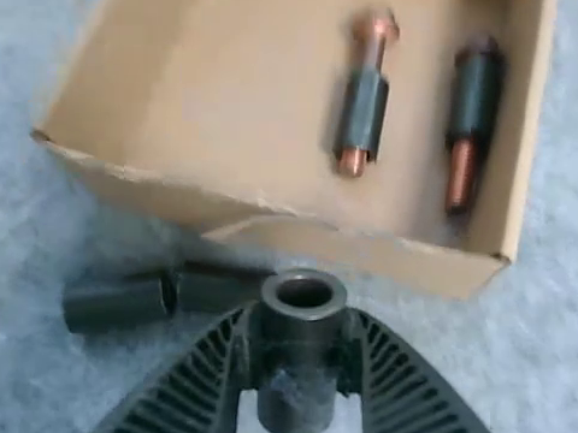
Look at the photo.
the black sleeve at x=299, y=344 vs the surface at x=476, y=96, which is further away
the surface at x=476, y=96

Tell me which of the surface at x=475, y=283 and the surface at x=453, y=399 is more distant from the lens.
the surface at x=475, y=283

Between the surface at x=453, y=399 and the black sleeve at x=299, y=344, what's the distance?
33 mm

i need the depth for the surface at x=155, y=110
240 mm

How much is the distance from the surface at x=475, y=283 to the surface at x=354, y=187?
66 mm

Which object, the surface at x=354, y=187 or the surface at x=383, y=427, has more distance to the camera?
the surface at x=354, y=187

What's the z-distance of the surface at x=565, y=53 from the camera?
243 mm

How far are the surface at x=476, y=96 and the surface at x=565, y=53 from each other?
64 mm

